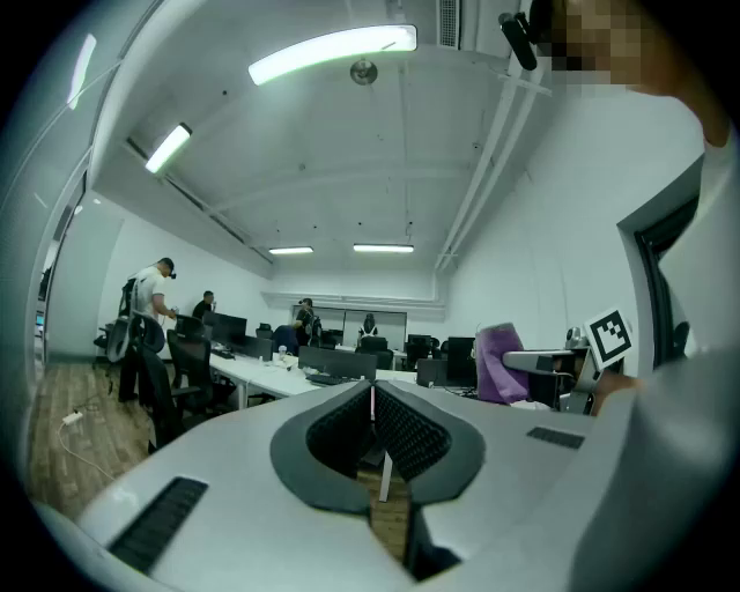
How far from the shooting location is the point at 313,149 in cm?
199.1

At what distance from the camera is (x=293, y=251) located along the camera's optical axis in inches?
144.69

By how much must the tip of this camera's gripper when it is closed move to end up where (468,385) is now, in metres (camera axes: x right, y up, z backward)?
(0.859, -0.749, -1.232)

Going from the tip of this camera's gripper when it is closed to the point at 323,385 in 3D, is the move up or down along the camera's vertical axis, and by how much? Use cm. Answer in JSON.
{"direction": "down", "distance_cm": 65.5}

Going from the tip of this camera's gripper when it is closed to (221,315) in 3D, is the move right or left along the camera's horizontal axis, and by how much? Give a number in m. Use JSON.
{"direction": "left", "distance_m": 1.892}

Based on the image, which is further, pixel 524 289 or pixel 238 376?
pixel 524 289

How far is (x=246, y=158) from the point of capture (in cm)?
199.9

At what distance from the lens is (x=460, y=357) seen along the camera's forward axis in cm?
132.0

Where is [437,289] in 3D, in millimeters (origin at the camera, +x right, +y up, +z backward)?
(1606, 145, -4086)

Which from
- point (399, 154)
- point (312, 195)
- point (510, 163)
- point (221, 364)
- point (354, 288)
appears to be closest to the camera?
point (221, 364)

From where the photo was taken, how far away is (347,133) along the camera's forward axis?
5.822 ft

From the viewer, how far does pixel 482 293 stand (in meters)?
2.395

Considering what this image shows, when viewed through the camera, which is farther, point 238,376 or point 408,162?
point 408,162

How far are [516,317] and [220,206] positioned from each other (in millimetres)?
5346

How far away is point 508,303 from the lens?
67.64 inches

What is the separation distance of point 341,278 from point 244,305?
2.875m

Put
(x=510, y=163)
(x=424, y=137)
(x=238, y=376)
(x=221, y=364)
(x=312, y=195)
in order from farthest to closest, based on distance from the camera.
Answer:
(x=312, y=195), (x=424, y=137), (x=510, y=163), (x=221, y=364), (x=238, y=376)

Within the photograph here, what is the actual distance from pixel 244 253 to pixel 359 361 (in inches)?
187.16

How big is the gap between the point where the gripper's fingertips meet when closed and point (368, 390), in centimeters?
1.6

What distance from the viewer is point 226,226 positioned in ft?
11.637

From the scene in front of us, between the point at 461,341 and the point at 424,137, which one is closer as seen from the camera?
the point at 461,341

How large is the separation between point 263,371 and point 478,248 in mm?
3331

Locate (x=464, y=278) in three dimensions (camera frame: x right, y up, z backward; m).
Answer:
(1.817, 0.344, -3.186)

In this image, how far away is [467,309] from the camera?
295.8 centimetres

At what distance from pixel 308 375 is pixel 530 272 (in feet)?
7.629

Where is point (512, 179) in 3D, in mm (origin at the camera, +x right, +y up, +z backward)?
(1597, 1312, -1441)

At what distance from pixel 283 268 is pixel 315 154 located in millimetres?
4005
